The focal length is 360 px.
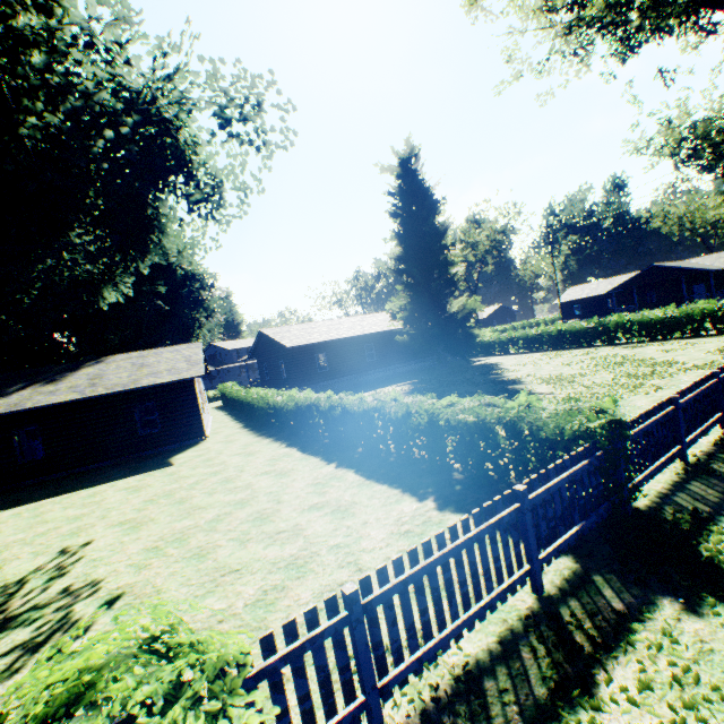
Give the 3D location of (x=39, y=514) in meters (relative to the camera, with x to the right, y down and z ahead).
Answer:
(-10.85, 5.11, 12.16)

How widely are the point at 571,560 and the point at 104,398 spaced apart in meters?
20.9

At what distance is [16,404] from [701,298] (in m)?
66.5

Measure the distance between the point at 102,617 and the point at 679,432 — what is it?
429 inches

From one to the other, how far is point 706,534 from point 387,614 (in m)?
4.80

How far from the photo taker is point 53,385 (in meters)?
18.7

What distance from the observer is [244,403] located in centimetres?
2603

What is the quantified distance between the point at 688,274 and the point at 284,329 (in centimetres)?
4708

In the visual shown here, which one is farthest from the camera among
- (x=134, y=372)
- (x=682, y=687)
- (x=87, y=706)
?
(x=134, y=372)

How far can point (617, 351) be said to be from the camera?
78.8ft

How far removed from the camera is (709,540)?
4.94 m

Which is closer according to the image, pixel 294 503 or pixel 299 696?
pixel 299 696

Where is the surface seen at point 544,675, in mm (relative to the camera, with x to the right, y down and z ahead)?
(1791, 3077, 3549)

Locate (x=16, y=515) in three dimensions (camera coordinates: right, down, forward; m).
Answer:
(-11.96, 5.31, 12.53)

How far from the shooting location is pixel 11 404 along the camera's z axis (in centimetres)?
1667

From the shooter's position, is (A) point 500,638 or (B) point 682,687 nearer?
(B) point 682,687

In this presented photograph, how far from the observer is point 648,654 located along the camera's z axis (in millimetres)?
3482

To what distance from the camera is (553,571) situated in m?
4.93

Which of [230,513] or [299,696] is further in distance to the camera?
[230,513]

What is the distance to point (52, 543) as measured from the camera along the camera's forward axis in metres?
9.34

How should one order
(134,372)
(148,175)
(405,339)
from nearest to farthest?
(148,175) < (134,372) < (405,339)

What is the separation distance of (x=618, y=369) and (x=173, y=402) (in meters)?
22.9

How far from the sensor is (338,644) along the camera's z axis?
10.5 ft
